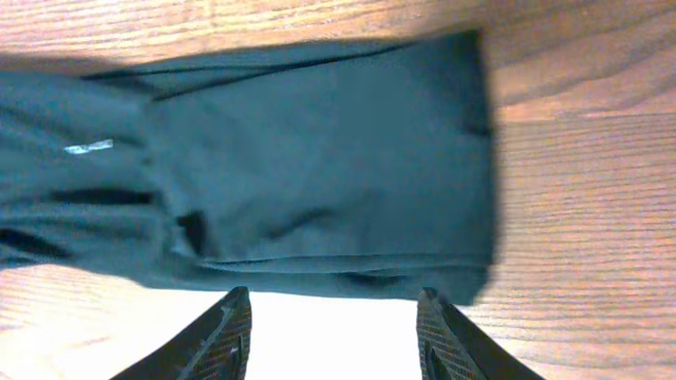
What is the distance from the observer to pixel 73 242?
0.31 m

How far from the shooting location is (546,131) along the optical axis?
21.2cm

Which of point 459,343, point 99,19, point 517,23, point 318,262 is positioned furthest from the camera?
point 99,19

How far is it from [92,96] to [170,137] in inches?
2.99

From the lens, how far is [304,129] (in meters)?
0.24

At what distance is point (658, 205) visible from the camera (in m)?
0.20

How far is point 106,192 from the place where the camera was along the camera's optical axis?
11.55 inches

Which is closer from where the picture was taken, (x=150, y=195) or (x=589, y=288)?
(x=589, y=288)

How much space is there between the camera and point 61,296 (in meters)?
0.34

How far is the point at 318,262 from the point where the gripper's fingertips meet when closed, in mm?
163

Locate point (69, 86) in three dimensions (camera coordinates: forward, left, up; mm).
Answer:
(277, 217, 84)

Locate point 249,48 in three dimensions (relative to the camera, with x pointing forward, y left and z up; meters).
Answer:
(0.250, 0.062, 0.103)

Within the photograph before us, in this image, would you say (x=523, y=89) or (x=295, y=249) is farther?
(x=295, y=249)

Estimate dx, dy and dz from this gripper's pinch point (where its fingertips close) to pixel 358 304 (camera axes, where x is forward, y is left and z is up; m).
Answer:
(0.166, -0.018, -0.054)

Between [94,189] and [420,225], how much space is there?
0.907 feet

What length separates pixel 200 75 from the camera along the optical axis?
0.851ft

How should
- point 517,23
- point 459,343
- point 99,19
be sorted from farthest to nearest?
point 99,19 → point 517,23 → point 459,343

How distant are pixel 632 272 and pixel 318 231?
20.3cm

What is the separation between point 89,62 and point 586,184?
1.264 feet

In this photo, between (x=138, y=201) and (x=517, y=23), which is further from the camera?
(x=138, y=201)

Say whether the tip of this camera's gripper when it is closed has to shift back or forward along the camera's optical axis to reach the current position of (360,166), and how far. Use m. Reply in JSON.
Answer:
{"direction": "forward", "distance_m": 0.146}

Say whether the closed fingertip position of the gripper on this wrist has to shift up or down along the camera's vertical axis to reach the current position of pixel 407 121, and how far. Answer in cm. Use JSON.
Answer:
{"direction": "up", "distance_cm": 7.9}

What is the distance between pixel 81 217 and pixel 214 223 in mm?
130

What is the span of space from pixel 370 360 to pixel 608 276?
174mm

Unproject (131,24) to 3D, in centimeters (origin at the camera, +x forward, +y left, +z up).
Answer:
(27.0, 16.2, 13.0)

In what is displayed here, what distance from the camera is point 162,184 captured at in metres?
0.28

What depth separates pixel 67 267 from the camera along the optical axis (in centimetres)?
32.9
